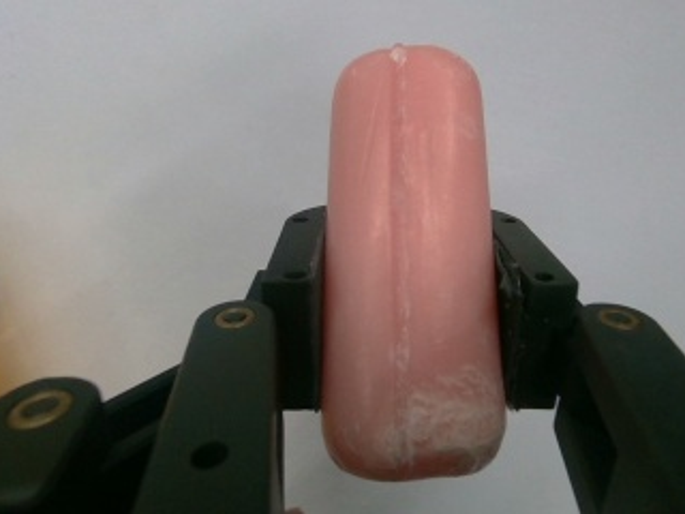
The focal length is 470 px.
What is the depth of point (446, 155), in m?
0.089
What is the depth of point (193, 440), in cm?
5.3
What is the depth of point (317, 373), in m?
0.085
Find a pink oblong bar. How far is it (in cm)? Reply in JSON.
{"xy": [412, 378], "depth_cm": 7.8}
